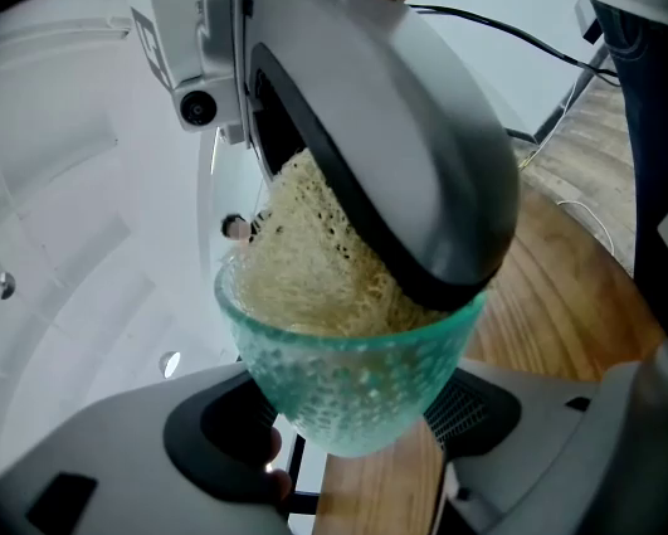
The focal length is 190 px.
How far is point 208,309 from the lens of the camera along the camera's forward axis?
3.176 metres

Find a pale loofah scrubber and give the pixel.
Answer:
[303,262]

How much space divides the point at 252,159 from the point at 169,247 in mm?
2107

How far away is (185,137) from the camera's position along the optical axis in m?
1.220

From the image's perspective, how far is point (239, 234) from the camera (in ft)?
5.633

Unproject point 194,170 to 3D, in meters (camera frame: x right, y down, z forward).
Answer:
(-1.304, -0.894, 1.437)

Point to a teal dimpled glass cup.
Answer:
[355, 378]

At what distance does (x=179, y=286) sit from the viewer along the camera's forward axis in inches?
111.14

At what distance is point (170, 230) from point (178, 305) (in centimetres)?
210.9

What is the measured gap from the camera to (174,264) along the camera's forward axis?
2456mm

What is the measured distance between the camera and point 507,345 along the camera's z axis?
18.3 centimetres

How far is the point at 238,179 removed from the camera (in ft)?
10.909

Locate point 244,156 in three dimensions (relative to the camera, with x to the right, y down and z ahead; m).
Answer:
(-1.678, -2.054, 3.081)

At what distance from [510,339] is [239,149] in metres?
4.069

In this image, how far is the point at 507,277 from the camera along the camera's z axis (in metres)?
0.223
